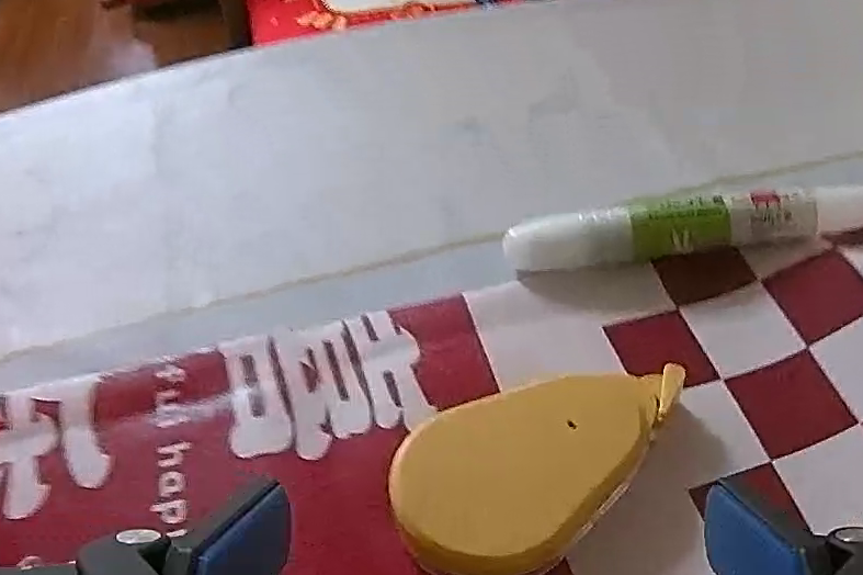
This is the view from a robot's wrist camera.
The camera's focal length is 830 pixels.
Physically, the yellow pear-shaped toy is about 0.067 m in length.
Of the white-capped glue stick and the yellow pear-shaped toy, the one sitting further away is the white-capped glue stick.
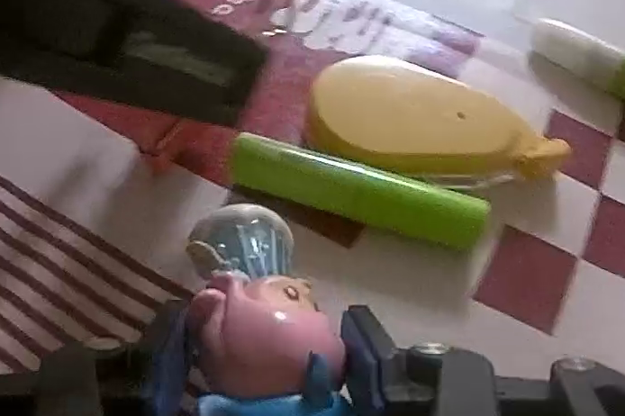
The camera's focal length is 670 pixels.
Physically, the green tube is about 0.080 m in length.
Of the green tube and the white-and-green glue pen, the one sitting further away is the white-and-green glue pen.
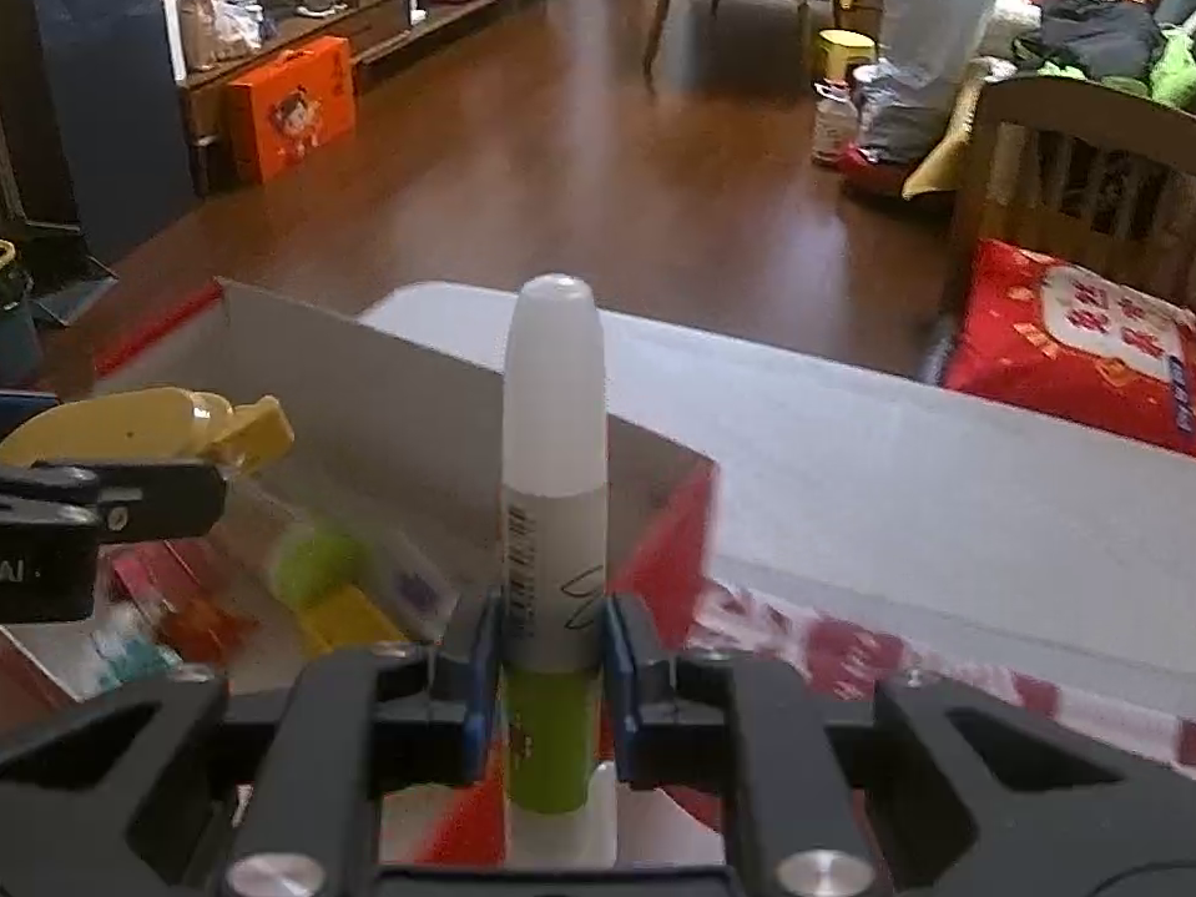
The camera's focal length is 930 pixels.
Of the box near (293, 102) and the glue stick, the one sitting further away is the box.
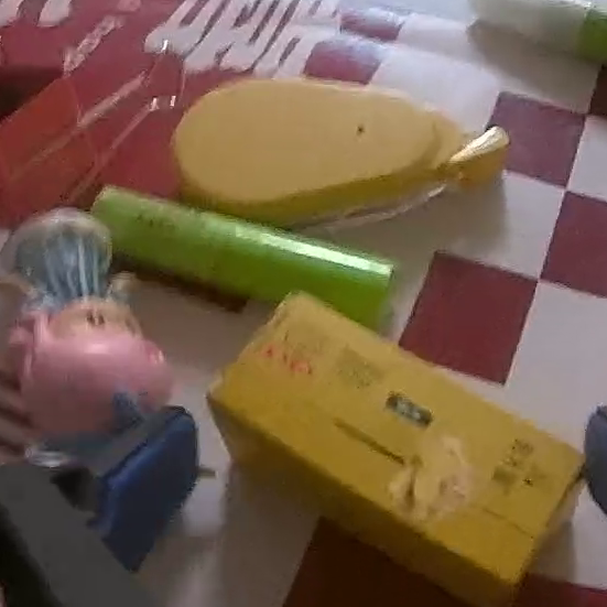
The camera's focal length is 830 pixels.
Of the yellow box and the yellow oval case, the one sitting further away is the yellow oval case.
